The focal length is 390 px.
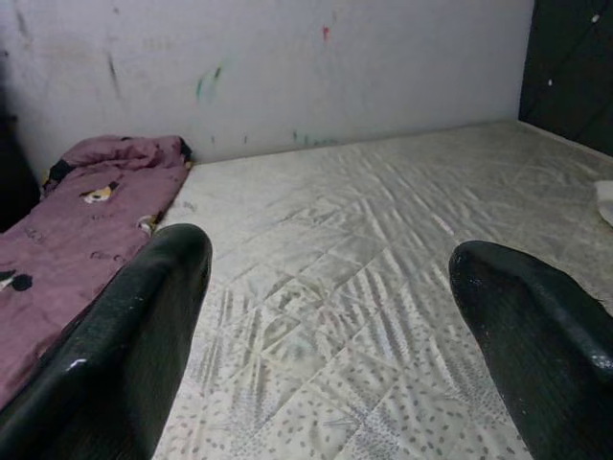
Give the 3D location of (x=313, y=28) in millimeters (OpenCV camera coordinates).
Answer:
(16, -640, 1236)

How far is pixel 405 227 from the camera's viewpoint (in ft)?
2.80

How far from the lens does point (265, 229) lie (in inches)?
36.11

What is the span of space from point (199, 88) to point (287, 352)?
1.02 meters

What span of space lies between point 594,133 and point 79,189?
1521 mm

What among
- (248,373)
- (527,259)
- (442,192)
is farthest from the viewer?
(442,192)

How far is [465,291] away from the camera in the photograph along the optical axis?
0.09 metres

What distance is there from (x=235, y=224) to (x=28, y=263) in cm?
46.6

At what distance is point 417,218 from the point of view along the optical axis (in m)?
0.88

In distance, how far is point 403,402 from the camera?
0.49 meters

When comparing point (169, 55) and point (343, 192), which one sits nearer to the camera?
point (343, 192)

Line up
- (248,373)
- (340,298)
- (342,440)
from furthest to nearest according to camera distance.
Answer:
(340,298)
(248,373)
(342,440)

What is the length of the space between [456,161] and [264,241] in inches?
24.92

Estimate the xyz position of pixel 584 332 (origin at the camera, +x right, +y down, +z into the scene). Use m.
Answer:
(0.043, 0.016, 0.060)

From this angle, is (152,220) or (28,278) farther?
(152,220)

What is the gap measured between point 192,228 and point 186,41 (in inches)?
52.46

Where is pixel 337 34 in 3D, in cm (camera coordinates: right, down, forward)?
(9.3, -62.6, 124.5)

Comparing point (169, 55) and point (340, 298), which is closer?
point (340, 298)

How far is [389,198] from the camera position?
0.98 m

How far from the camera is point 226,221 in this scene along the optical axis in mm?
976

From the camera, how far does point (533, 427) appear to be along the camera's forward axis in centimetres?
7.2

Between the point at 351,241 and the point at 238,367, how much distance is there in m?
0.37

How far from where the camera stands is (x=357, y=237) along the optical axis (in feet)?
2.77
